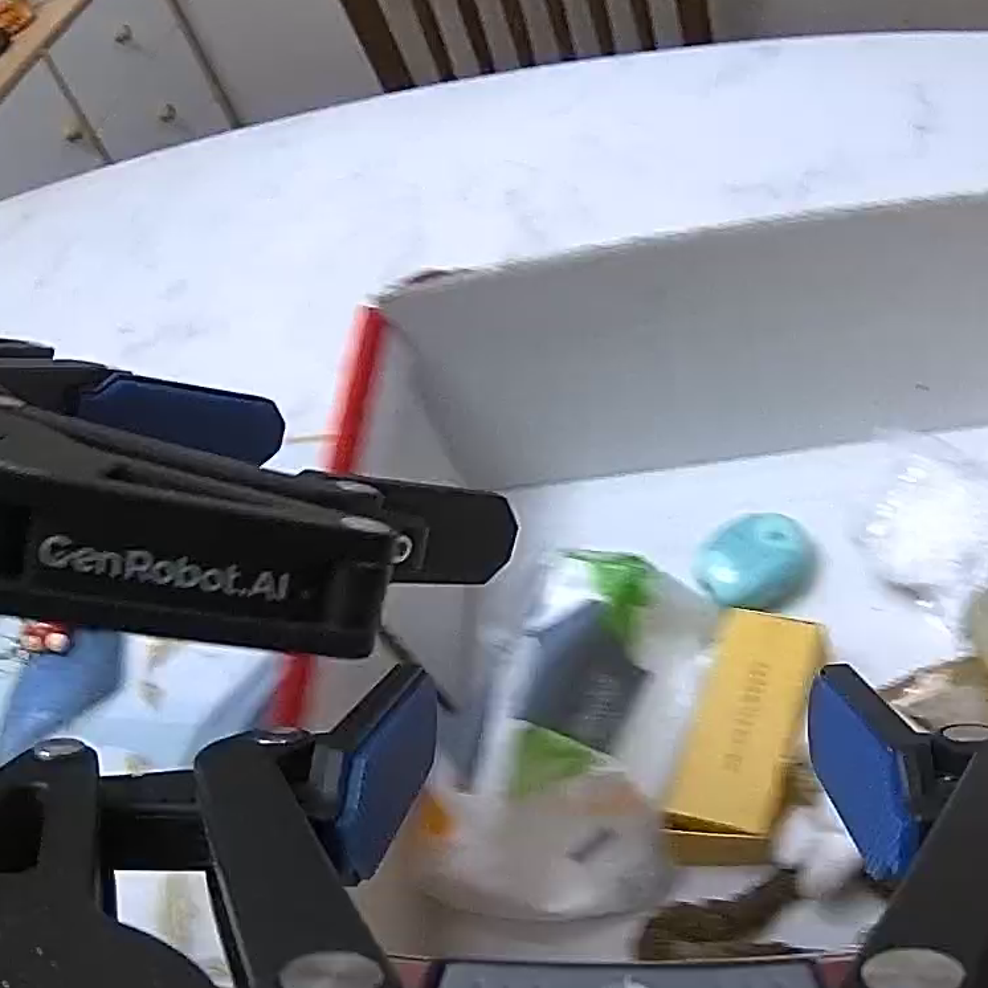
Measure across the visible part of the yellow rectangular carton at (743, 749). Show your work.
Actual span ≈ 7.9 cm
Opposite edges: (708, 862), (785, 616)
Span in the image = √((785 - 708)² + (862 - 616)²) = 258 px
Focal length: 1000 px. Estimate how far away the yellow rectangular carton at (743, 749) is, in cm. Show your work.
Depth = focal length · actual span / span in the image = 1000 · 7.9 / 258 = 30.6 cm
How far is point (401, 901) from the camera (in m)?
0.27
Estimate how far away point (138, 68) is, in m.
1.13
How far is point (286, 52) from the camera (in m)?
1.29
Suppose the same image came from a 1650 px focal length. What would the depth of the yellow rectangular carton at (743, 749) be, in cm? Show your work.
Depth = focal length · actual span / span in the image = 1650 · 7.9 / 258 = 50.5 cm
